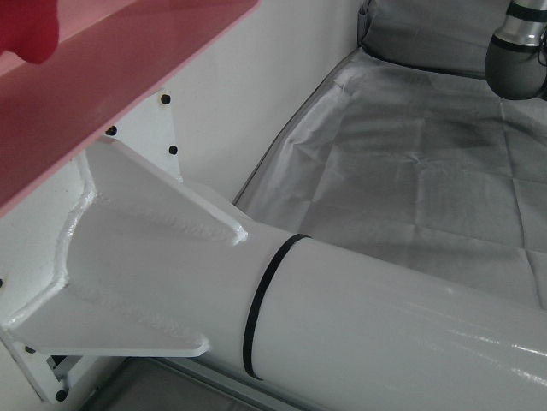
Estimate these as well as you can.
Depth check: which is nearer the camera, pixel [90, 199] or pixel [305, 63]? Pixel [90, 199]
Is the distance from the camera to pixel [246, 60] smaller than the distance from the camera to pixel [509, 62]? Yes
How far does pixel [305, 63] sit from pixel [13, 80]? 66.8 centimeters
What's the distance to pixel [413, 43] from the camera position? 126.6 centimeters
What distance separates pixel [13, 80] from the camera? 26.5 centimeters
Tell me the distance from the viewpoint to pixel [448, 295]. 27.1 centimeters
